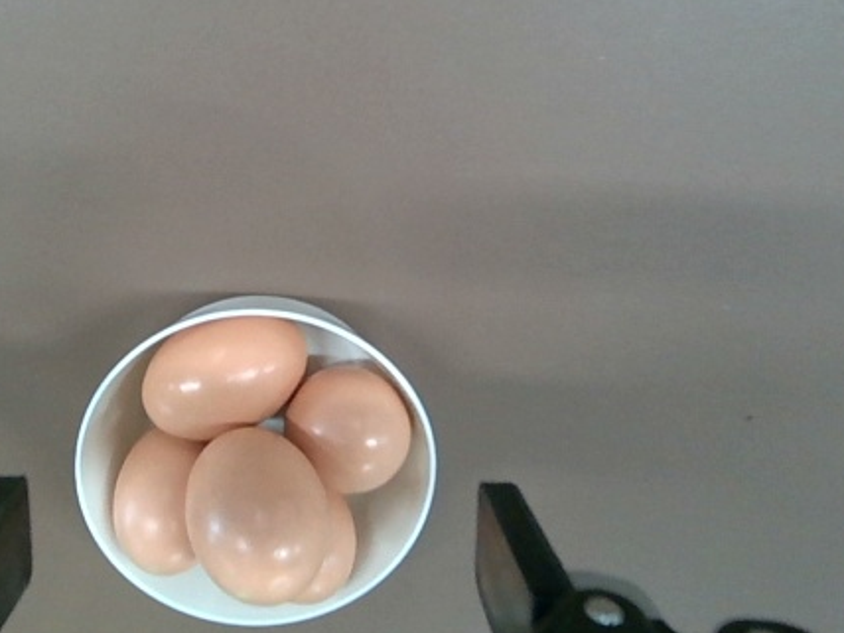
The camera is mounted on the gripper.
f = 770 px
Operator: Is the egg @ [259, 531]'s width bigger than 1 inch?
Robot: yes
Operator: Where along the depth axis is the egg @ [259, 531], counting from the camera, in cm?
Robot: 22.1 centimeters
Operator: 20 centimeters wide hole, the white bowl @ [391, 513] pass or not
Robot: yes
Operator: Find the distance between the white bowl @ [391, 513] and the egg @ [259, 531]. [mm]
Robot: 64 millimeters
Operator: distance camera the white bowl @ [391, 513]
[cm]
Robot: 26.6 centimeters
